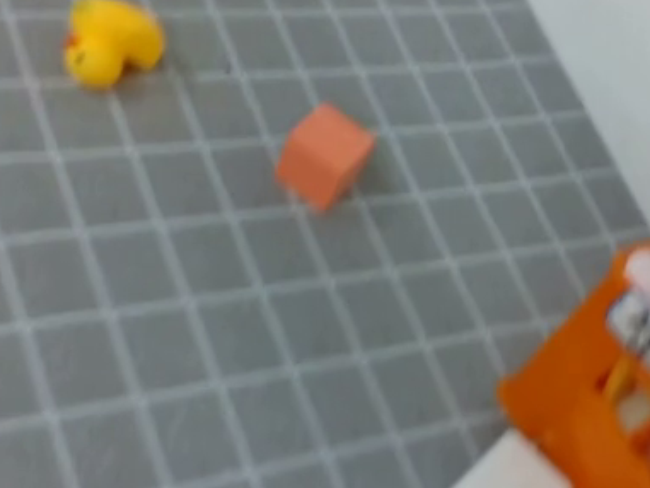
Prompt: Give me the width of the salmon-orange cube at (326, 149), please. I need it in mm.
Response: 43

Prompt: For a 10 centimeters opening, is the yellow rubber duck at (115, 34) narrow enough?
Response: yes

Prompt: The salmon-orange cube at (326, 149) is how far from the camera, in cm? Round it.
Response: 56

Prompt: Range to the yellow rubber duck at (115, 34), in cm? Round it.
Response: 56

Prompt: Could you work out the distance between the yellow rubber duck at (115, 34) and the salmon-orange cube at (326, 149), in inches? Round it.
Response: 5

